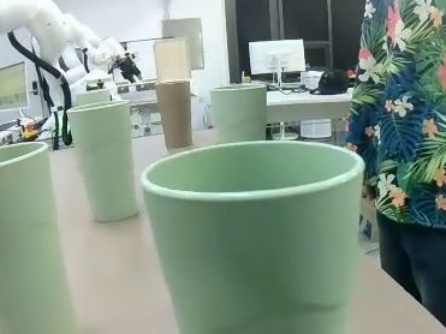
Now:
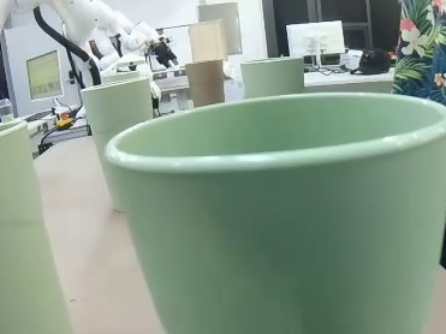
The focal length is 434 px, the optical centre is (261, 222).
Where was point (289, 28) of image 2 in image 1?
[251, 45]
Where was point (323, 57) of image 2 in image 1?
[284, 74]
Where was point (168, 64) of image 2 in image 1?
[133, 79]
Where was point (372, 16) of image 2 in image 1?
[333, 34]
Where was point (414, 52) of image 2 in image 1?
[369, 79]
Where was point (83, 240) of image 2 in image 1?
[68, 247]
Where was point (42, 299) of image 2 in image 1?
[55, 292]
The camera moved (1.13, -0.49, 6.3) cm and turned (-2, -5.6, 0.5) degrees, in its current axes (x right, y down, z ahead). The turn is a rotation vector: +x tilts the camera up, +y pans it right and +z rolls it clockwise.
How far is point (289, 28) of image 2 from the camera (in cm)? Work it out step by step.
In image 1: (251, 45)
Lens distortion: too large to triangulate
Depth by eye ~ 511.8 cm
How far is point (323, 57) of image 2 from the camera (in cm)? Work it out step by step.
In image 1: (284, 74)
Lens distortion: too large to triangulate
Depth by eye ~ 531.7 cm
